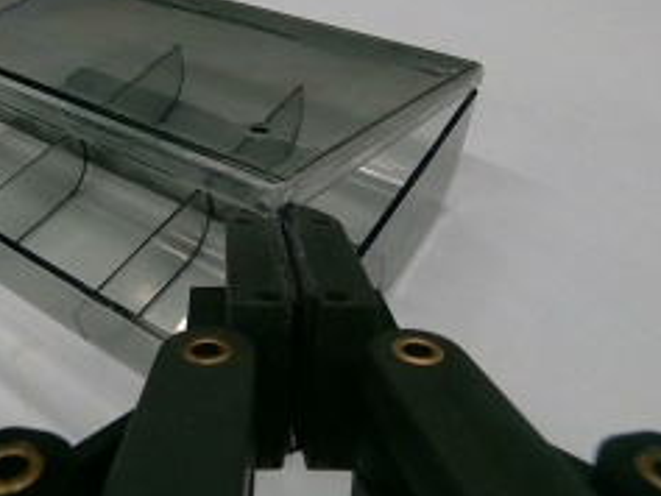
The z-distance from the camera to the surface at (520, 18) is 0.313 meters.
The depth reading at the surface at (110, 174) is 0.220 meters.
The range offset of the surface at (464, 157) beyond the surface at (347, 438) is 0.160 meters.
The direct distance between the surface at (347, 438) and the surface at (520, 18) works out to 0.284 meters.
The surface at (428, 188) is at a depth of 0.186 meters.
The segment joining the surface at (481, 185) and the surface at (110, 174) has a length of 0.138 meters.
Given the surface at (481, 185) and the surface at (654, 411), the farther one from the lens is the surface at (481, 185).
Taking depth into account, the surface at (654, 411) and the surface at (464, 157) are 0.107 meters apart.
